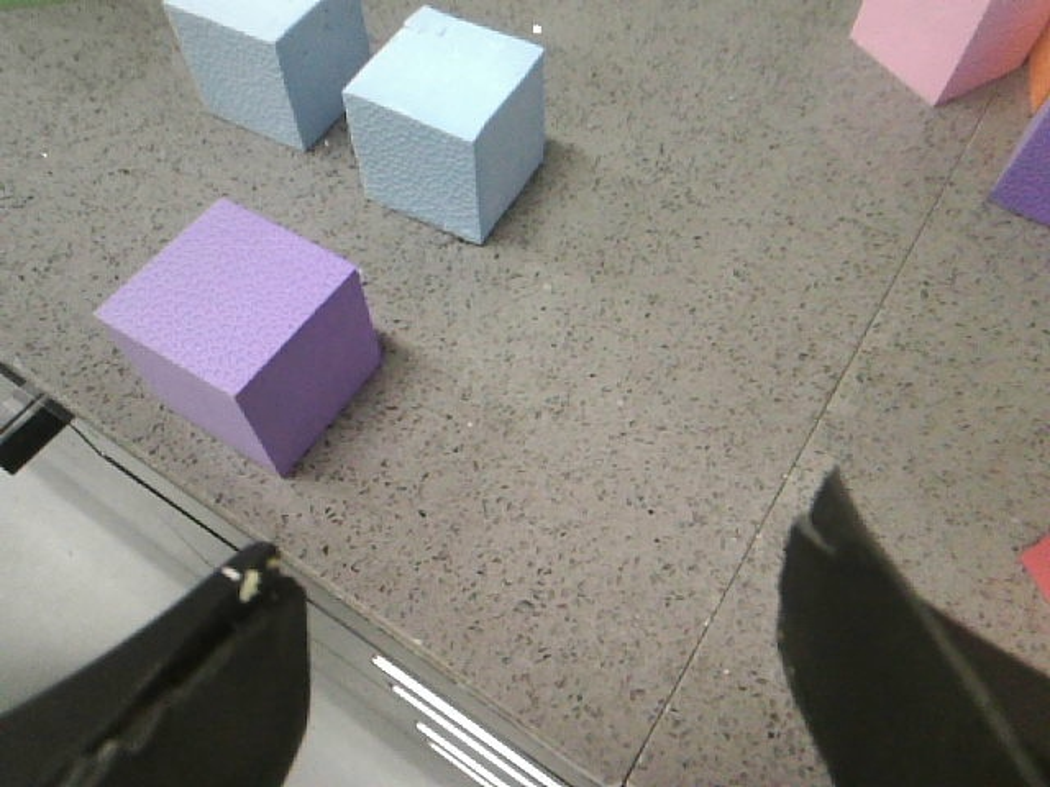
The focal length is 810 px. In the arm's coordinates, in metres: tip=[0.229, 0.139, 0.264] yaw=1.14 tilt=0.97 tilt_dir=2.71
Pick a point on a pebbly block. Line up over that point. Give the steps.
Pebbly block: at (271, 64)
Spot straight below the gripper: (548, 780)
Error right in the picture ≈ -0.106 m
Error up in the picture ≈ 0.263 m
Picture right, in the arm's axes = (cos(yaw), sin(yaw)) = (cos(1.14), sin(1.14)) = (0.418, 0.909)
Picture up, in the arm's axes = (-sin(yaw), cos(yaw)) = (-0.909, 0.418)
Move = error right · picture right + error up · picture up = -0.106 · (0.418, 0.909) + 0.263 · (-0.909, 0.418) = (-0.283, 0.014) m
Goal = tip + move = (0.229, 0.139) + (-0.283, 0.014) = (-0.054, 0.153) m
Distance to move = √((-0.283)² + 0.014²) = 0.283 m
Already lined up (within 0.02 m)? 0.283 ≥ 0.02, so no
